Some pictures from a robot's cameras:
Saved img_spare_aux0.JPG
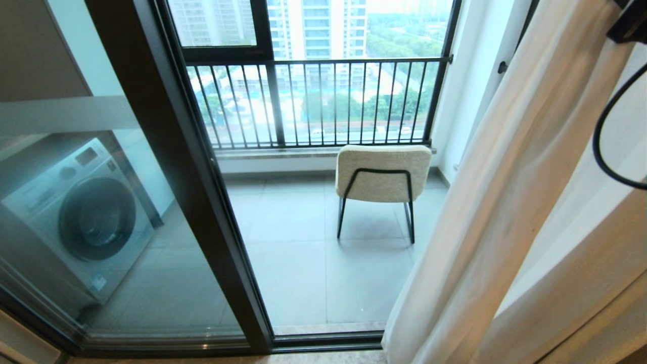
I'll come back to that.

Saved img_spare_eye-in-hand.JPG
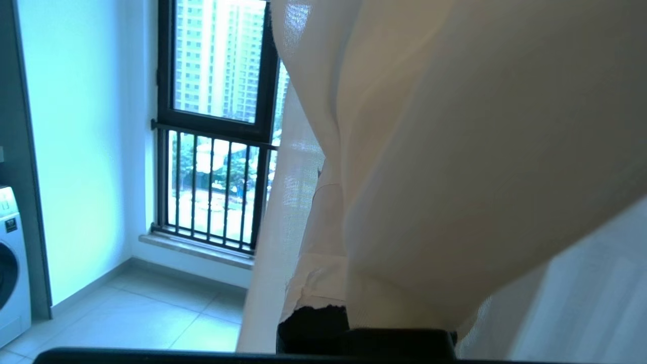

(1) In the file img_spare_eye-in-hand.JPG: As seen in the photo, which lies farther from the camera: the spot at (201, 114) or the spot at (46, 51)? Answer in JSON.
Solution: {"estimate": "spot at (201, 114)"}
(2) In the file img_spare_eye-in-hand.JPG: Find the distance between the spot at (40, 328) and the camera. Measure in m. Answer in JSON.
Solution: {"estimate_m": 1.75}
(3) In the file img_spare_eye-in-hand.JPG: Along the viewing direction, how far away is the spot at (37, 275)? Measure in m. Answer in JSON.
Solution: {"estimate_m": 1.72}
